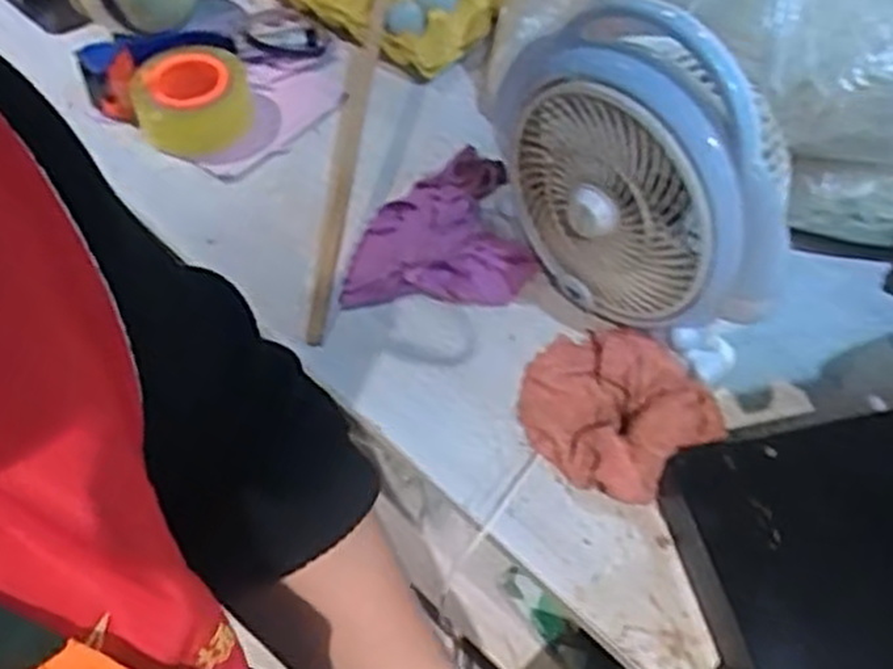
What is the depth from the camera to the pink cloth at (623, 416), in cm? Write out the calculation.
Opposite edges: (527, 365), (655, 498)
Actual span across the line of sight ≈ 13.6 cm
Span in pixels = √((655 − 527)² + (498 − 365)²) = 185 px
Focal length ≈ 950 px
Depth = focal length × actual span ÷ span in pixels = 950 × 13.6 ÷ 185 = 69.8 cm
